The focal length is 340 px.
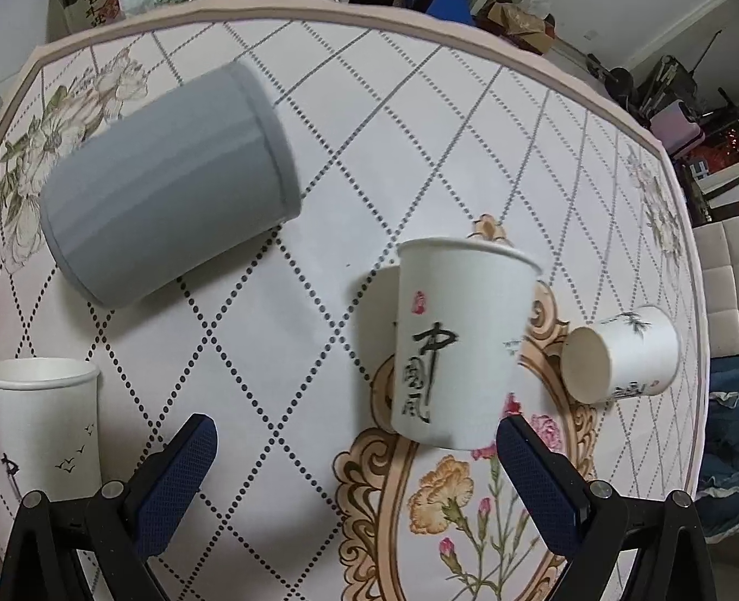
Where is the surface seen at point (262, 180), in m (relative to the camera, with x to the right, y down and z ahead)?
(-0.040, -0.046, 0.117)

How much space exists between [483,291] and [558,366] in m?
0.139

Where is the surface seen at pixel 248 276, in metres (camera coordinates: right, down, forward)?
(-0.065, -0.013, 0.172)

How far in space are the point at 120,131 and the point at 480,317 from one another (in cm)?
16.4

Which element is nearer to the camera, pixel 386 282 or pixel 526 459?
pixel 526 459

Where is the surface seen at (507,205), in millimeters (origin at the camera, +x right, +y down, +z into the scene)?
(103, -71, 227)

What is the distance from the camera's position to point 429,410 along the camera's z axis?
5.39 inches

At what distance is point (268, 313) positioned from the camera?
172mm

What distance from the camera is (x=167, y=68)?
17.7 cm

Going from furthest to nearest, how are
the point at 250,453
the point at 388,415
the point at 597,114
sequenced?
1. the point at 597,114
2. the point at 388,415
3. the point at 250,453

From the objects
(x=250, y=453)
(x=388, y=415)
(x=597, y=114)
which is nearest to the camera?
(x=250, y=453)

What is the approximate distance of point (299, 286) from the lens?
179 mm

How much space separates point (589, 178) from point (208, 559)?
0.441m

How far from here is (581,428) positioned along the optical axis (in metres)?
0.217

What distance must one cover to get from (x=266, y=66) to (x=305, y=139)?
0.266 ft

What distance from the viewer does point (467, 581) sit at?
0.566 feet

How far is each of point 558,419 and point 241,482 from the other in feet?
0.720

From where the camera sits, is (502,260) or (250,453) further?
(250,453)

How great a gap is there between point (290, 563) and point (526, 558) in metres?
0.186

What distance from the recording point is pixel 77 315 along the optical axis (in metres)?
0.141

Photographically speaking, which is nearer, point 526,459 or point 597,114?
point 526,459

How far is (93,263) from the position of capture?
9.3 cm

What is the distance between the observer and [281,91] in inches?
7.73
